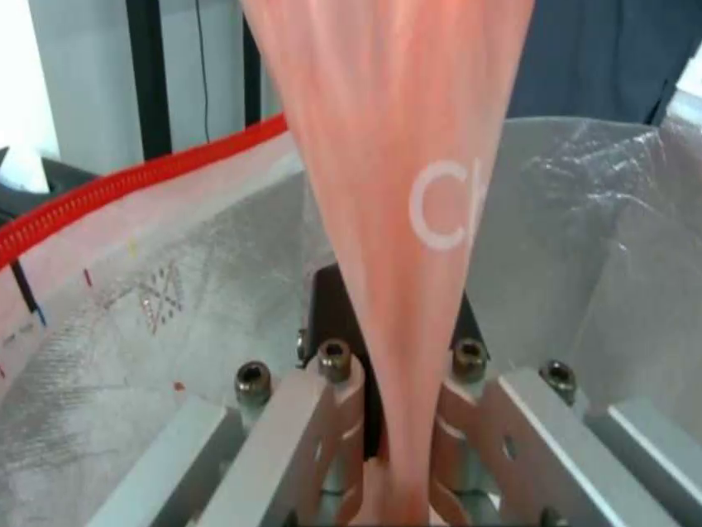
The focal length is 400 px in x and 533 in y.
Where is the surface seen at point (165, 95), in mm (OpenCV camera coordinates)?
(-354, -240, 764)

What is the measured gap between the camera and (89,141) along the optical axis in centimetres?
72.7

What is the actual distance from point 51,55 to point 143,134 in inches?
6.59

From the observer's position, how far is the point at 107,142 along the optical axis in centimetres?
76.9

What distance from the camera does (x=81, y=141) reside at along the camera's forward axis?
0.71 metres

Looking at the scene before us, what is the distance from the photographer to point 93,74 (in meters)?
0.71

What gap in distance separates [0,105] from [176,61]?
31.4 cm

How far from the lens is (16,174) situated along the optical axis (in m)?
0.53

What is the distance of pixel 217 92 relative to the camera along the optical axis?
1.05 meters

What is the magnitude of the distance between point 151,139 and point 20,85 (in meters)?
0.20

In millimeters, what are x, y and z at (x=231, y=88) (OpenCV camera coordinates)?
(-338, -368, 1129)

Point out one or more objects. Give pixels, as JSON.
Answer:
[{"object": "cup", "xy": [397, 178]}]

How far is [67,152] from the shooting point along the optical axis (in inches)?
27.13

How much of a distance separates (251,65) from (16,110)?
2.140ft

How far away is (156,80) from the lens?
0.74 m
